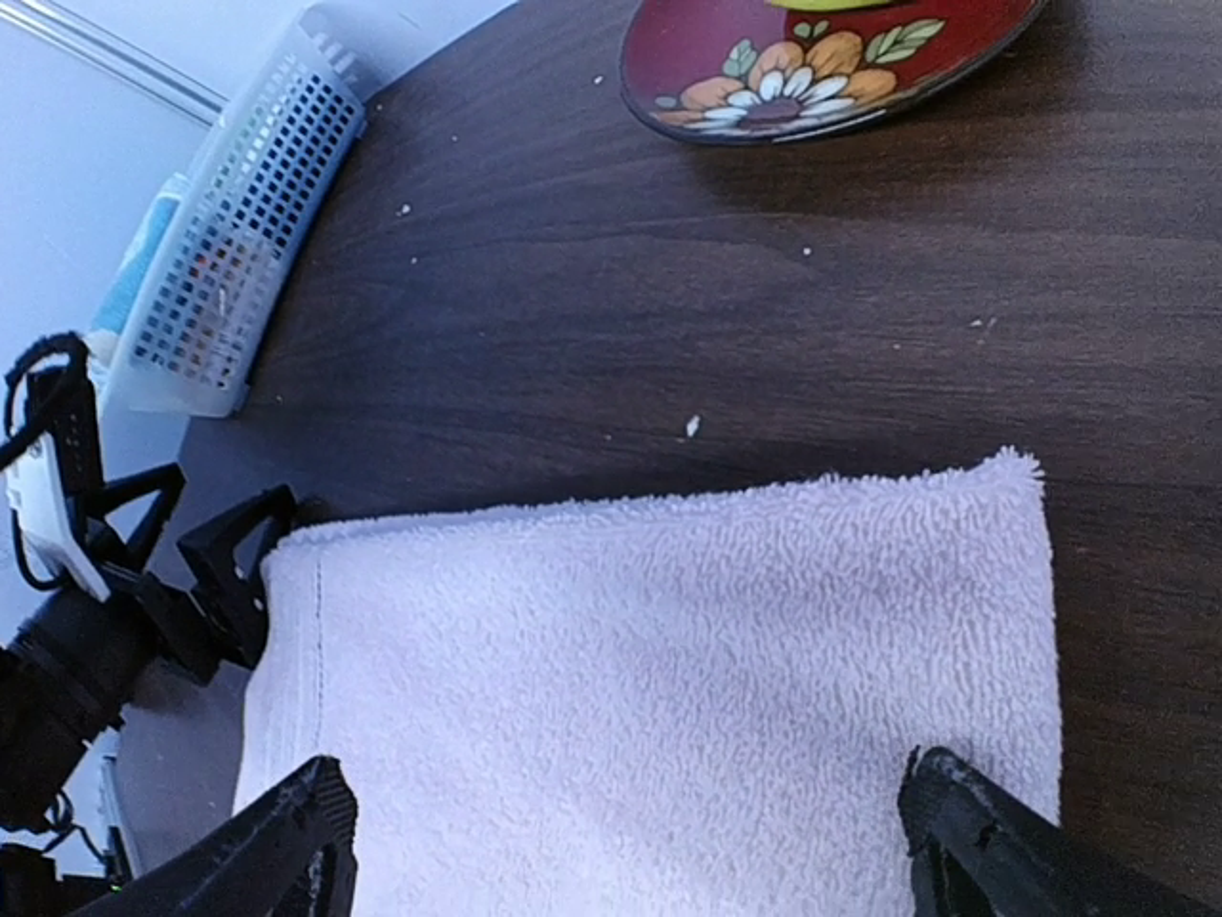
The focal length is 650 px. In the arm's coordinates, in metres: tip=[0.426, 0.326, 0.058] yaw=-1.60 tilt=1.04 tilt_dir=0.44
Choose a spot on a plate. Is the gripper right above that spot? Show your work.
Plate: pixel (715, 71)
Going straight down, the gripper lands at: (742, 786)
Error right in the image ~ 0.023 m, ignoring height (the point only appears left of the landing spot because of the viewpoint)
Error up in the image ~ 0.204 m
Image right, in the arm's axes = (cos(yaw), sin(yaw)) = (cos(-1.60), sin(-1.60)) = (-0.029, -1.000)
Image up, in the arm's axes = (-sin(yaw), cos(yaw)) = (1.000, -0.029)
Move = error right * image right + error up * image up = 0.023 * (-0.029, -1.000) + 0.204 * (1.000, -0.029) = (0.203, -0.029) m
New position = tip + move = (0.426, 0.326) + (0.203, -0.029) = (0.629, 0.297) m
Distance to move = sqrt(0.203**2 + (-0.029)**2) = 0.205 m
Lined up (within 0.02 m)? 0.205 >= 0.02, so no
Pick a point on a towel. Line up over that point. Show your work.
Towel: pixel (634, 707)
Going straight down, the gripper lands at: (742, 786)
Error right in the image ~ -0.027 m
Error up in the image ~ 0.019 m
Image right, in the arm's axes = (cos(yaw), sin(yaw)) = (cos(-1.60), sin(-1.60)) = (-0.029, -1.000)
Image up, in the arm's axes = (-sin(yaw), cos(yaw)) = (1.000, -0.029)
Move = error right * image right + error up * image up = -0.027 * (-0.029, -1.000) + 0.019 * (1.000, -0.029) = (0.020, 0.026) m
New position = tip + move = (0.426, 0.326) + (0.020, 0.026) = (0.446, 0.352) m
Distance to move = sqrt(0.020**2 + 0.026**2) = 0.033 m
Lined up before moving (within 0.02 m)? 0.033 >= 0.02, so no
